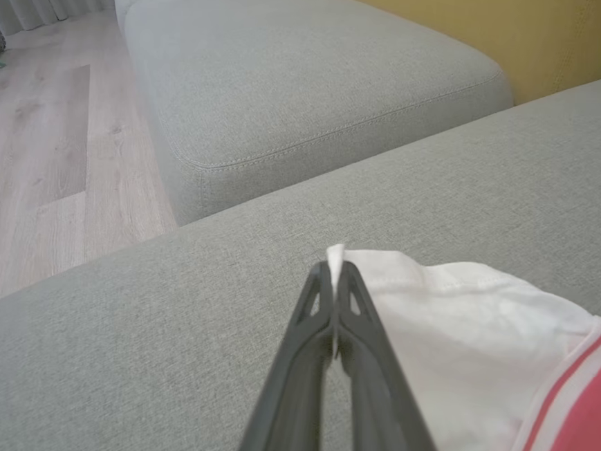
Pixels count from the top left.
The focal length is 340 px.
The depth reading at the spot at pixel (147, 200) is 0.949 meters.
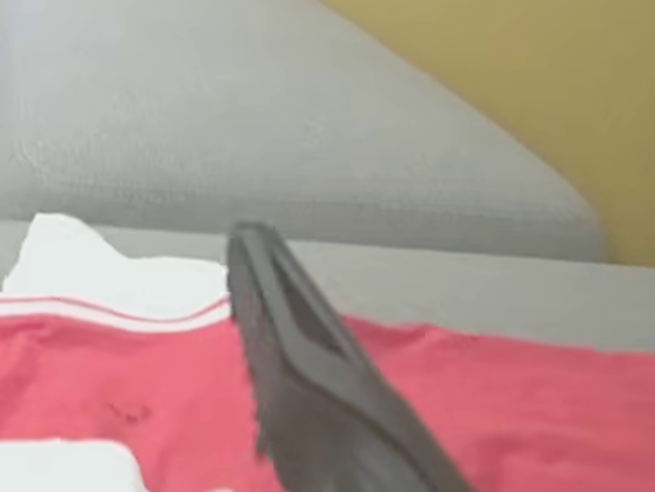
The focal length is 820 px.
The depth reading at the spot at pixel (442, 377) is 0.428 meters.
